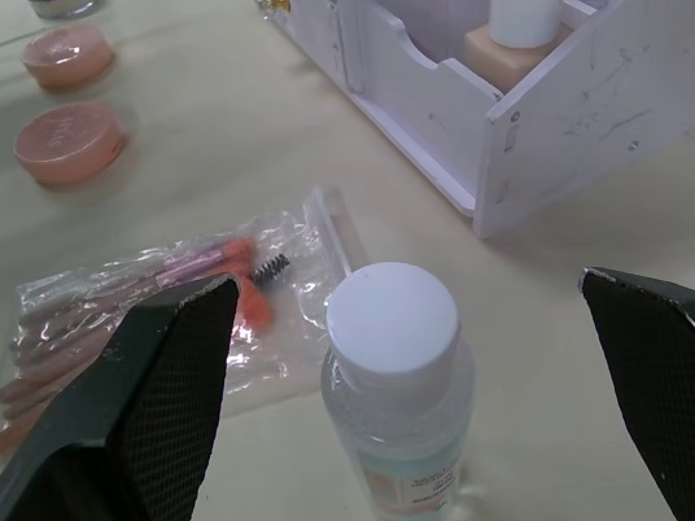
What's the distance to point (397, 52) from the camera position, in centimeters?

I'd estimate 21.9 centimeters.

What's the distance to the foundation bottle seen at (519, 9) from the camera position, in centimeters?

I'd estimate 16.3 centimeters.

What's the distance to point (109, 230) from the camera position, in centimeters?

I'd estimate 24.8 centimeters.

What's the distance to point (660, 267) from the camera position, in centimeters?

I'd estimate 19.6 centimeters.

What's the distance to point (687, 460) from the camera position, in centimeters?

I'd estimate 7.0 centimeters.

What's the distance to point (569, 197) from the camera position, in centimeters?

I'd estimate 22.5 centimeters.

